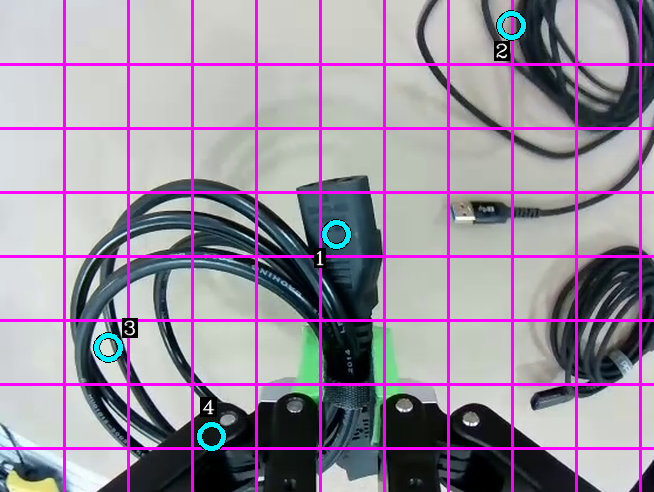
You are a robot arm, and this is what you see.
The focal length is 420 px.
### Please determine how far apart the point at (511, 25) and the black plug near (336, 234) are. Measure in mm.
Approx. 188 mm

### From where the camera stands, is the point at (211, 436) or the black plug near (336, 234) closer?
The point at (211, 436)

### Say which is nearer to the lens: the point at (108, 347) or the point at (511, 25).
The point at (511, 25)

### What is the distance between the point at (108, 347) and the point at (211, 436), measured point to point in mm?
Approx. 218 mm

